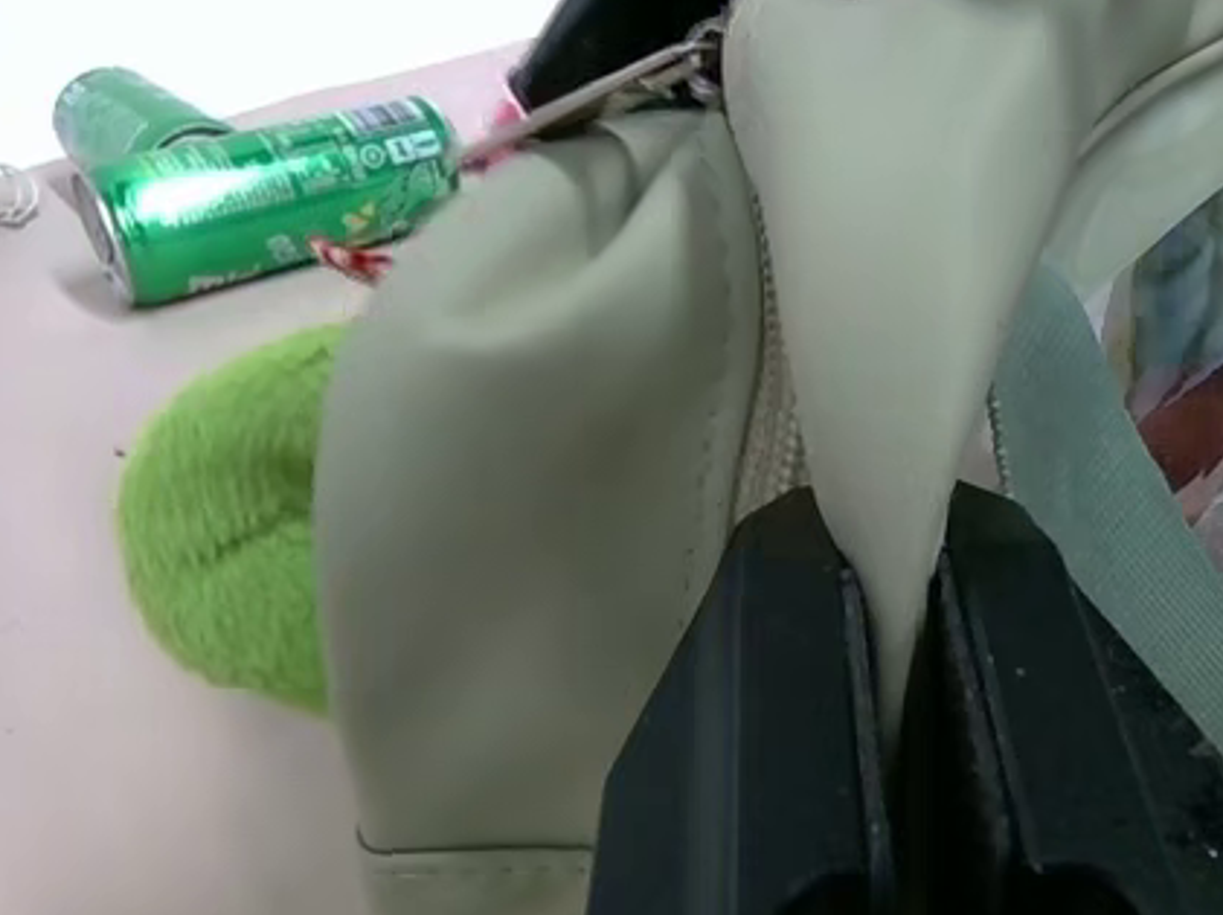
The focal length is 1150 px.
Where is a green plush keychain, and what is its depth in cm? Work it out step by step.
Pixel: (219, 472)
Endpoints: (217, 682), (232, 365)
Size in pixels = √((232 - 217)² + (682 - 365)²) = 317 px
True size ≈ 3.4 cm
Distance = focal length · true size / size in pixels = 1150 · 3.4 / 317 = 12.3 cm
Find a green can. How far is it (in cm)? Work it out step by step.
Pixel: (198, 216)
Endpoints: (95, 244), (450, 145)
Size in pixels = √((450 - 95)² + (244 - 145)²) = 369 px
True size ≈ 14.0 cm
Distance = focal length · true size / size in pixels = 1150 · 14.0 / 369 = 43.6 cm
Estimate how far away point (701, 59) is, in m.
0.115
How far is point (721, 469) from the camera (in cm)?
10.5
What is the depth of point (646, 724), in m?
0.066
